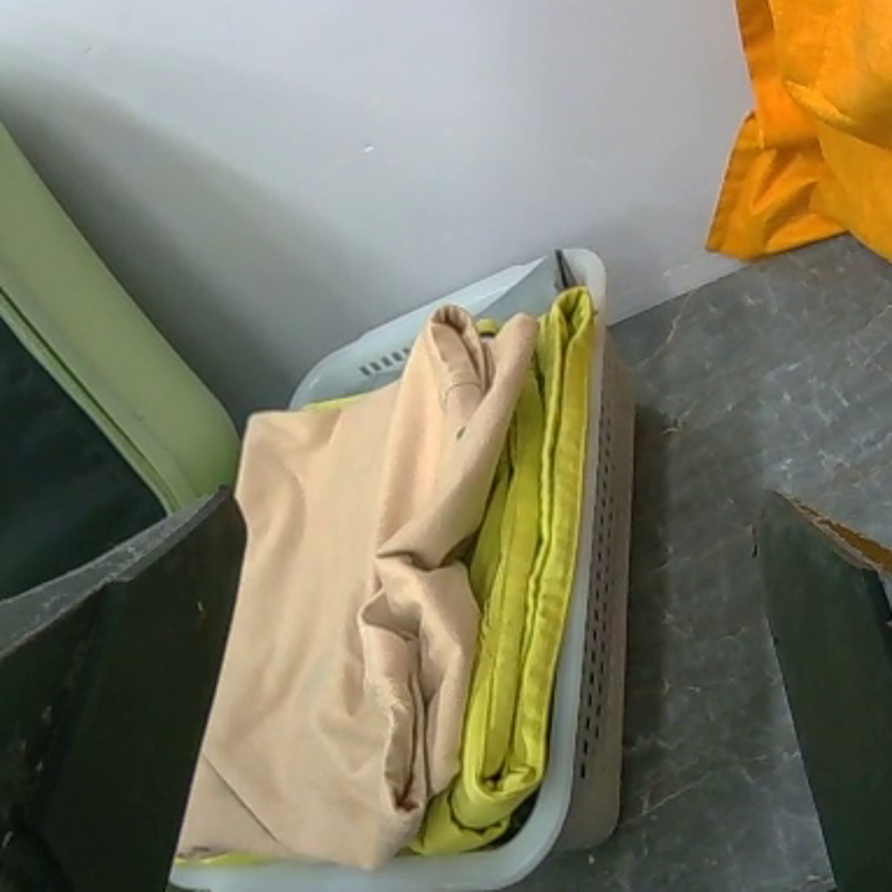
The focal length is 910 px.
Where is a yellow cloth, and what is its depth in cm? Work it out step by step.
Position in the image: (522, 574)
Opposite edges: (470, 849), (585, 290)
Size in the image = sqrt((585 - 470)**2 + (849 - 290)**2) = 571 px
Actual size ~ 26.6 cm
Distance = focal length * actual size / size in the image = 910 * 26.6 / 571 = 42.4 cm
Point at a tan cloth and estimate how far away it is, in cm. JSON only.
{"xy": [336, 720], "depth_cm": 39.9}
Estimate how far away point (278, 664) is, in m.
0.458
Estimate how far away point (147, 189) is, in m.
0.630
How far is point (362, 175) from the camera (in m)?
0.606
